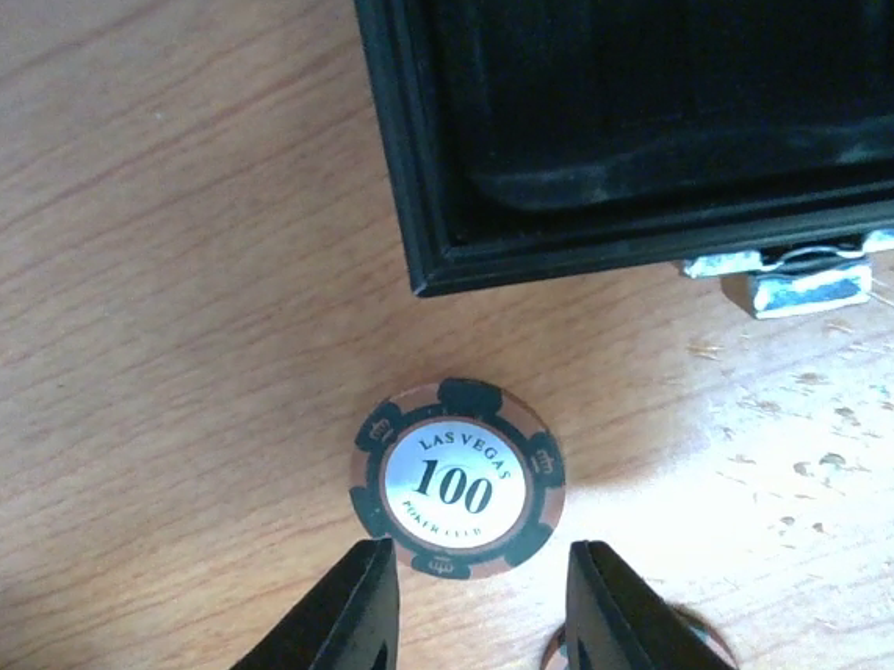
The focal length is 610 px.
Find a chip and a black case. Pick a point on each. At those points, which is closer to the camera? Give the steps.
Chip: pixel (459, 471), depth ≈ 11.1 cm
Black case: pixel (733, 162), depth ≈ 6.2 cm
Depths: 6.2 < 11.1
Answer: black case
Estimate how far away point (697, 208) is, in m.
0.065
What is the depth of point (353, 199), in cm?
10.1
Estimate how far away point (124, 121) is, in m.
0.101
